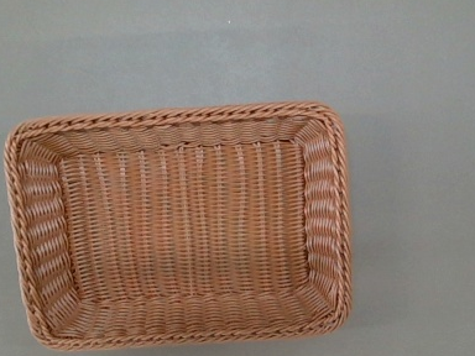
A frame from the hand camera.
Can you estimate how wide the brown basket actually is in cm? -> It's about 33.8 cm across.
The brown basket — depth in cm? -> The brown basket sits about 54.6 cm away.
